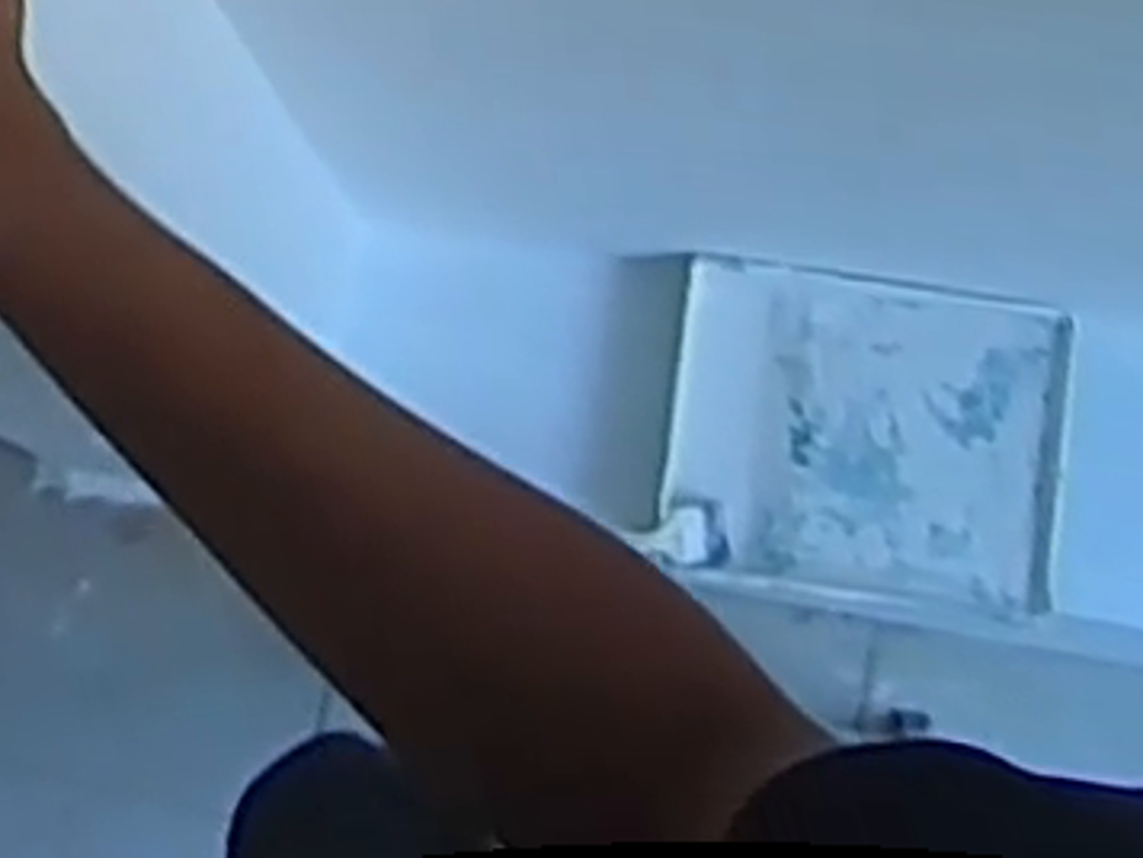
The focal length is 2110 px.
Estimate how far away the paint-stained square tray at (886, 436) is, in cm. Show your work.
Edge pixels: (669, 402), (1064, 458)
Real size ≈ 35.6 cm
Size in pixels = √((1064 - 669)² + (458 - 402)²) = 399 px
Distance from the camera = focal length × real size / size in pixels = 2110 × 35.6 / 399 = 188.3 cm
